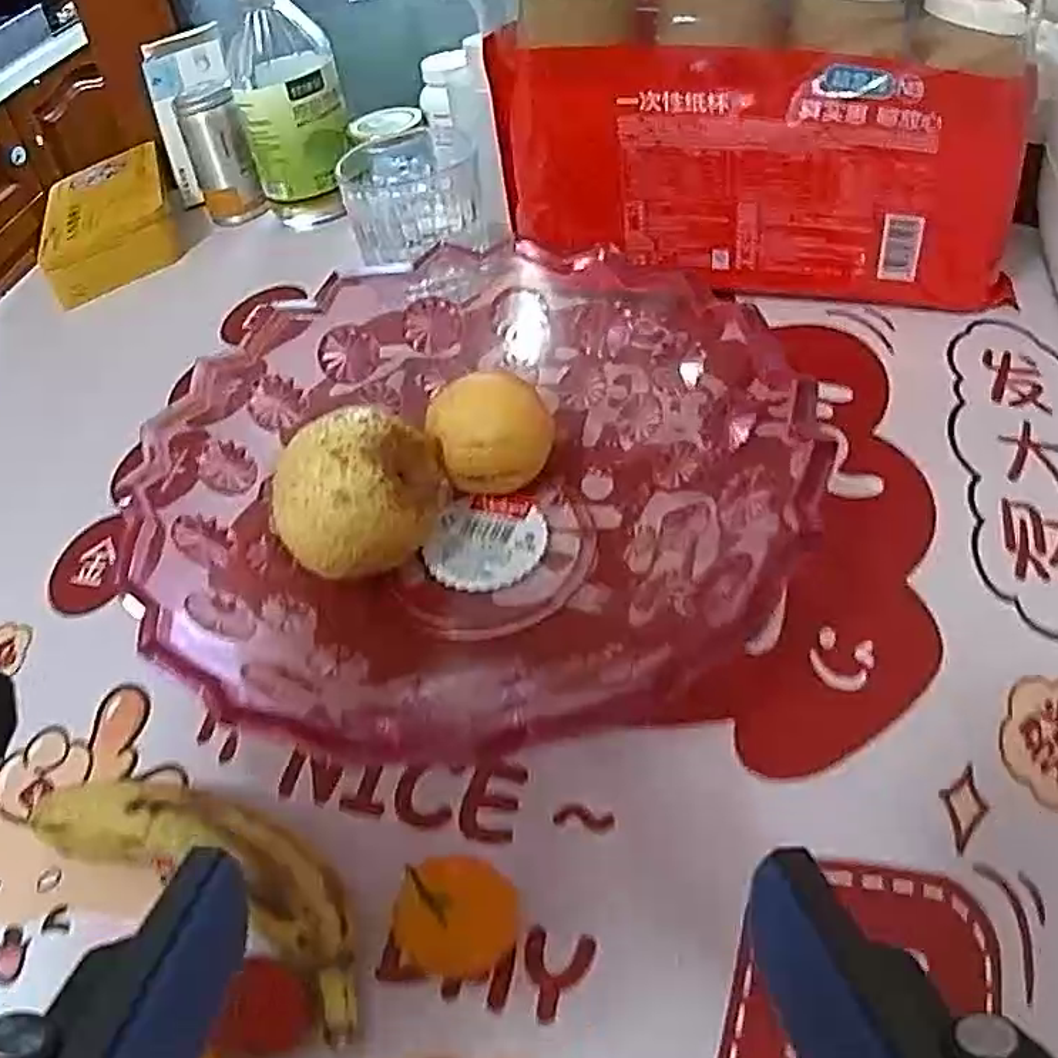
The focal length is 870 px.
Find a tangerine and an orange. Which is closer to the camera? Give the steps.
Tangerine: pixel (453, 914), depth ≈ 24.4 cm
Orange: pixel (491, 430), depth ≈ 34.0 cm
Compare the depths: 24.4 < 34.0
Answer: tangerine
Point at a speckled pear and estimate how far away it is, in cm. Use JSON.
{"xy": [349, 494], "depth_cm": 31.2}
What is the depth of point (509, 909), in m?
0.25
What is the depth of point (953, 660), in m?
0.30
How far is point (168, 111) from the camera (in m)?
0.56
